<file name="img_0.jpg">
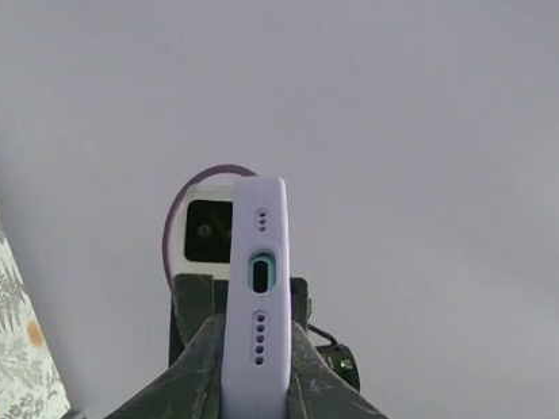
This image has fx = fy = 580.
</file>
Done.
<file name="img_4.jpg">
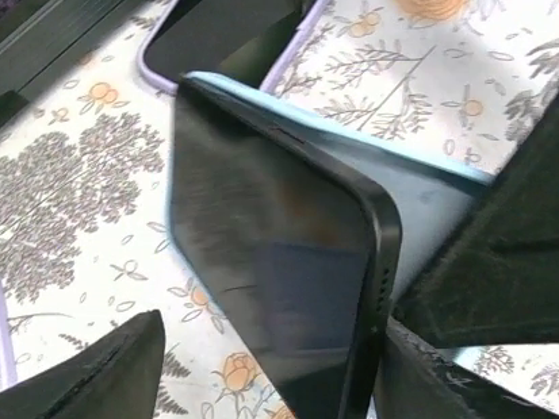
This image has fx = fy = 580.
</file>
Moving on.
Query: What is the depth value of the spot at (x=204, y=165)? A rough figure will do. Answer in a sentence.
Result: It's 0.17 m away.
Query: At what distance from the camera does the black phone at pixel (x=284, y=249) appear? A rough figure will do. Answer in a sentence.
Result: That's 0.15 m.
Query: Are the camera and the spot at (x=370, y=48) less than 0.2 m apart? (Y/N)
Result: N
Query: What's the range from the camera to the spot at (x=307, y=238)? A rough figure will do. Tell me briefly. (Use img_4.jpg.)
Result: Close to 0.14 m.
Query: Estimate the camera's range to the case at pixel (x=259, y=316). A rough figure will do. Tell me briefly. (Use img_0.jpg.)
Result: 0.10 m, roughly.
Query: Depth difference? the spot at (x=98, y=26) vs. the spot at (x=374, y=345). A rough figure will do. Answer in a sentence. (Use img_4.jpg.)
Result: Depth difference is 0.20 m.
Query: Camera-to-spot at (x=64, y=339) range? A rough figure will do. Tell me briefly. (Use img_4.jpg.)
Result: Approximately 0.29 m.
